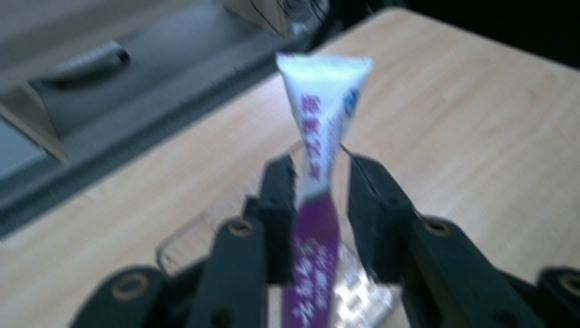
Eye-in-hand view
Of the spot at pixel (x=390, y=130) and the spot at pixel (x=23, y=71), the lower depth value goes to the spot at pixel (x=390, y=130).
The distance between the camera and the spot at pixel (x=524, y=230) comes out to 24 cm.
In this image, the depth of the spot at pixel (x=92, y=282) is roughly 26 cm.
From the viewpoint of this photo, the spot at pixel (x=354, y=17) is 130 cm away.
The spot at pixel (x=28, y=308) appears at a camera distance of 25 cm.
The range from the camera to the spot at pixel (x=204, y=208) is 29 cm.
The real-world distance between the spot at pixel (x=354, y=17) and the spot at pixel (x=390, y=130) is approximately 118 cm.
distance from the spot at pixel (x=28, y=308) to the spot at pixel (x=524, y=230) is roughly 41 cm
